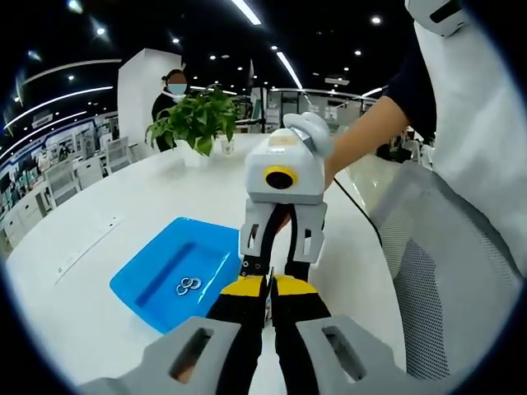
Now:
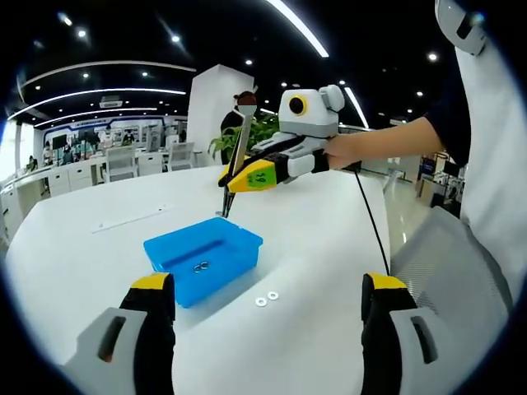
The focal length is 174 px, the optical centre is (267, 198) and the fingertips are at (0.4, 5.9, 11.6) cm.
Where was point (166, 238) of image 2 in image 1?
[132, 264]
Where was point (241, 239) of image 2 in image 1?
[214, 237]
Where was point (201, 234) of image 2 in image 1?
[167, 245]
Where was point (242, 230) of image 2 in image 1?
[211, 225]
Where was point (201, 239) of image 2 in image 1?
[169, 250]
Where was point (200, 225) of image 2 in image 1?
[163, 233]
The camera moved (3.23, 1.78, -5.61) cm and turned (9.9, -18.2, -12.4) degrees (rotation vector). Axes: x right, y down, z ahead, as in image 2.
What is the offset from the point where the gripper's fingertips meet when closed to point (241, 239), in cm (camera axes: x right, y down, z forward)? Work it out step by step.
Match in image 1: (214, 237)
Lens distortion: small
Corrected for the turn = (214, 237) rotated by (-9.9, 18.2, 12.4) degrees = (259, 261)
Parallax in y = 261 - 239 = 22 px
Pixels from centre = 261 - 198 = 63 px
Depth = (focal length * move down - pixels from centre * move ahead) / parallax = (174 * 1.78 - 63 * (-5.61)) / 22 = (309.72 - (-353.43)) / 22 = 663.15 / 22 = 30.1 cm
Right of the camera ~ -4.5 cm
Down from the camera ~ 7.3 cm
From the fingertips = (right, down, depth) - fingertips = (-4.5, 7.3, 30.1) - (0.4, 5.9, 11.6) = (-4.9, 1.4, 18.5) cm
Between the fingers? no
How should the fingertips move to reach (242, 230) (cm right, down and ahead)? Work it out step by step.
Match in image 1: (211, 225)
Lens distortion: too large to triangulate
Depth by eye ~ 30.6 cm
Right of the camera = (x - centre x) * depth / focal length = (242 - 267) * 30.6 / 174 = -4.4 cm
Down from the camera = (y - centre y) * depth / focal length = (230 - 198) * 30.6 / 174 = 5.6 cm
From the fingertips = (right, down, depth) - fingertips = (-4.4, 5.6, 30.6) - (0.4, 5.9, 11.6) = (-4.8, -0.3, 19.0) cm
Between the fingers? no
